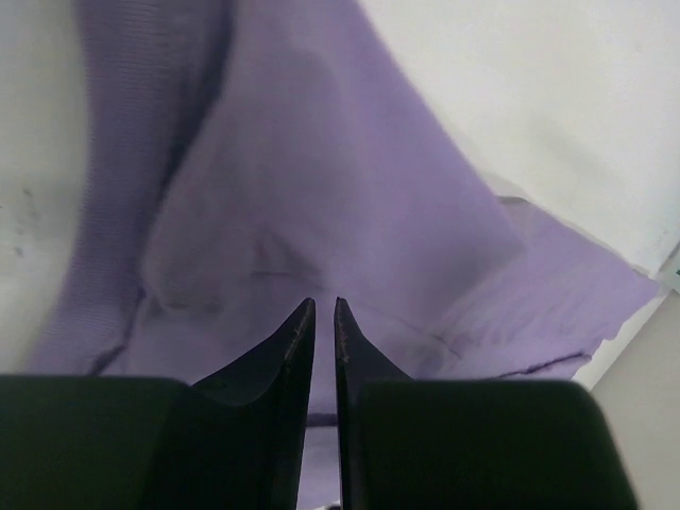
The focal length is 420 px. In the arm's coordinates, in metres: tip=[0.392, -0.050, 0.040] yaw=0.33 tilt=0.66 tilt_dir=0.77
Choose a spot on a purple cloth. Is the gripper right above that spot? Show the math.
Purple cloth: at (320, 159)
Going straight down, the gripper lands at: (291, 273)
Offset right in the picture ≈ 0.012 m
Offset up in the picture ≈ 0.045 m
Picture right, in the arm's axes = (cos(yaw), sin(yaw)) = (cos(0.33), sin(0.33)) = (0.946, 0.324)
Picture up, in the arm's axes = (-sin(yaw), cos(yaw)) = (-0.324, 0.946)
Move = offset right × picture right + offset up × picture up = 0.012 × (0.946, 0.324) + 0.045 × (-0.324, 0.946) = (-0.003, 0.046) m
Target = tip + move = (0.392, -0.050) + (-0.003, 0.046) = (0.389, -0.004) m
Length of the move = √((-0.003)² + 0.046²) = 0.046 m
Lined up (within 0.02 m)? 0.046 ≥ 0.02, so no
